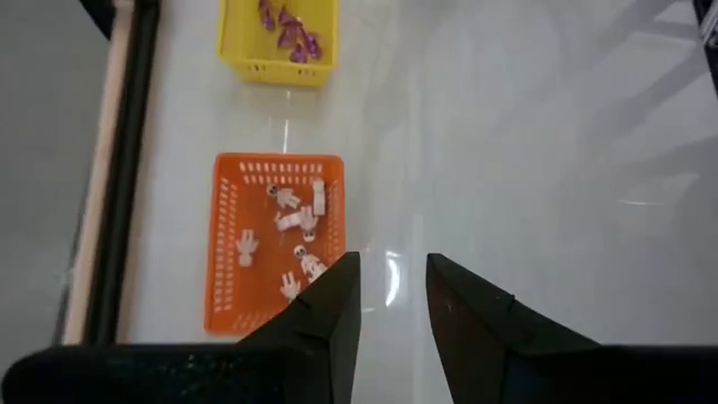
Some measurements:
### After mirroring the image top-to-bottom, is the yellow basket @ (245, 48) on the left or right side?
left

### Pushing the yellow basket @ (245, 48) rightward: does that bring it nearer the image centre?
yes

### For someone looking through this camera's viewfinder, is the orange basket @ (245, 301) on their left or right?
left

